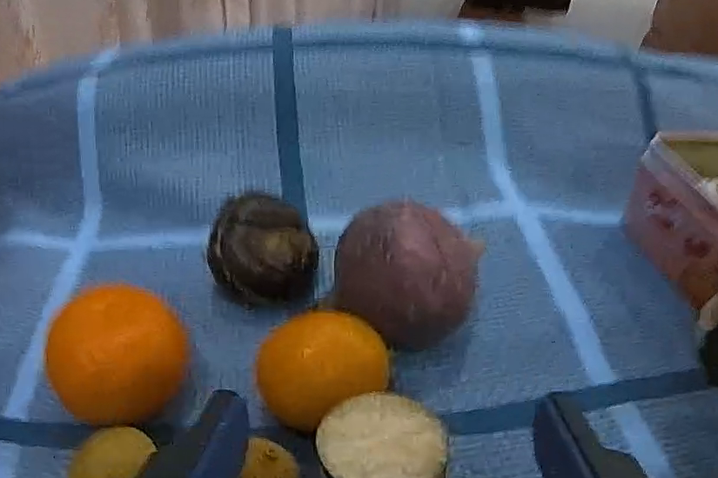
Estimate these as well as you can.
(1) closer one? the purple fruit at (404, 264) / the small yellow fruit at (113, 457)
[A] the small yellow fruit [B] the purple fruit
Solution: [A] the small yellow fruit
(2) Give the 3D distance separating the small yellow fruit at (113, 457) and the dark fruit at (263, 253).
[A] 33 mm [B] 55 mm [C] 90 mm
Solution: [C] 90 mm
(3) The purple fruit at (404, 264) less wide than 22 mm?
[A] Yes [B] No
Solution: [B] No
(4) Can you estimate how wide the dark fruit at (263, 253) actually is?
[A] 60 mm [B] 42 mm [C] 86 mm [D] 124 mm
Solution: [B] 42 mm
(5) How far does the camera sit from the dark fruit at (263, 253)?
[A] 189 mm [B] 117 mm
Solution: [A] 189 mm
